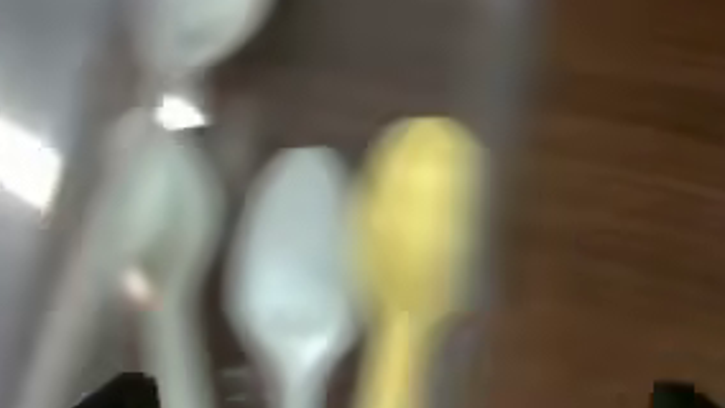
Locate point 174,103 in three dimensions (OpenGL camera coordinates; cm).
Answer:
(-5.8, 3.2, -26.1)

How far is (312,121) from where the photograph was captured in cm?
24.9

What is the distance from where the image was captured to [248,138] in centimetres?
25.4

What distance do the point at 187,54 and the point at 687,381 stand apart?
0.173 meters

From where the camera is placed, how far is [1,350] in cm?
26.6

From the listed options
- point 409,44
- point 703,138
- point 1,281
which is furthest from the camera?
point 1,281

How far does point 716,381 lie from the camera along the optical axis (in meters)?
0.216

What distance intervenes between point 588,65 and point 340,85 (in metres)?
0.073

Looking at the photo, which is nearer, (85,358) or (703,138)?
(703,138)

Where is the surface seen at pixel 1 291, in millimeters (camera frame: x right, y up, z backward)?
(-113, -27, -268)

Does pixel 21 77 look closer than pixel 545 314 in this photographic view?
No

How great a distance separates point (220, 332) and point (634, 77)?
0.140 meters

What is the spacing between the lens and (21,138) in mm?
272

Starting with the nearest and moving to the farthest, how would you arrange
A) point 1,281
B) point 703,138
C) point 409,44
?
1. point 703,138
2. point 409,44
3. point 1,281

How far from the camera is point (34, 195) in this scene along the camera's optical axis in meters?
0.269

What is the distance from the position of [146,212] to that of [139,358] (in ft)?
0.142

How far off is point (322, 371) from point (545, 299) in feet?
0.214

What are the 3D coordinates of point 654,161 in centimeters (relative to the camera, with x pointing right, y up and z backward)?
(8.1, 1.2, -22.5)

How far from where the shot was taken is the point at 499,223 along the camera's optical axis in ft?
0.766

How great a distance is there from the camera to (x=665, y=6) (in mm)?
228

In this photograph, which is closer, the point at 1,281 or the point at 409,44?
the point at 409,44

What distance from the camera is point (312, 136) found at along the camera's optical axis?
249mm

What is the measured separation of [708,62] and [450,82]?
7.3 cm
